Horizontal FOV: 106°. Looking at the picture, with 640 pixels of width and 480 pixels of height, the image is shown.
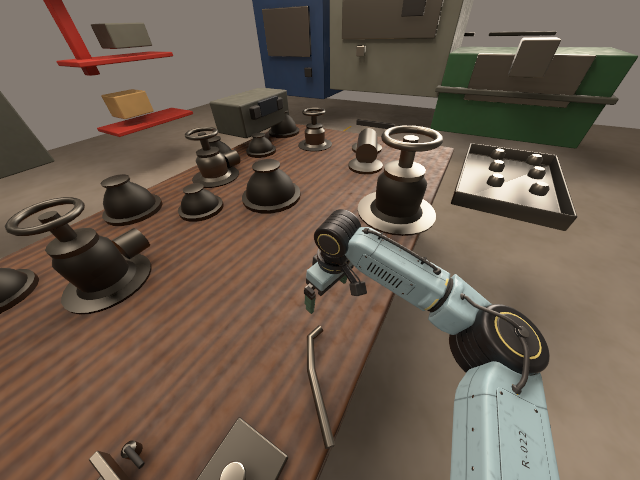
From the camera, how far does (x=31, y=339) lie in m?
0.78

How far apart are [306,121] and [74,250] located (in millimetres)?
5186

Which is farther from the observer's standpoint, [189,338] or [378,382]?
[378,382]

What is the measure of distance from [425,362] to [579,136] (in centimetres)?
315.2

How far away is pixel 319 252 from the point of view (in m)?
0.50

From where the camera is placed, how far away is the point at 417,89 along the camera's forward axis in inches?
126.73

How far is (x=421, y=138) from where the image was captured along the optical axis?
169.18 inches

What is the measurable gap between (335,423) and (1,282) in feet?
4.03

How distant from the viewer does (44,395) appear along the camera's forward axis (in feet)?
2.15

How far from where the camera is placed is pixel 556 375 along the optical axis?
1.42 meters

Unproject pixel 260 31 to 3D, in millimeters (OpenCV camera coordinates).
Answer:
(-926, -3245, 3791)

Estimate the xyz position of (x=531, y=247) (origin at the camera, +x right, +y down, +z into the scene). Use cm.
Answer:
(191.6, 6.8, 220.6)

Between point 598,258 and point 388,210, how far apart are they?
229.6 centimetres

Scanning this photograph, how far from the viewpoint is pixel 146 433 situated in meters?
0.59

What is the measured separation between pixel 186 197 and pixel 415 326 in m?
1.61

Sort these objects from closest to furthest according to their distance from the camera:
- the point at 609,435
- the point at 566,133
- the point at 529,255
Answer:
1. the point at 609,435
2. the point at 529,255
3. the point at 566,133

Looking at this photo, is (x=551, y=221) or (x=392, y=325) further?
(x=392, y=325)

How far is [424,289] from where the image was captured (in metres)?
0.38

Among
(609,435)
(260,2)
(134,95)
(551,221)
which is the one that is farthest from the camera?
(260,2)

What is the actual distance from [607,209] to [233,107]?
3.81 metres

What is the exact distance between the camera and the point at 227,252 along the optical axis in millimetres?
1047

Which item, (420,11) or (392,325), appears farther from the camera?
(420,11)

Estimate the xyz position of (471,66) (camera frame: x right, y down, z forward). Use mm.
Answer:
(1736, -1988, 2791)
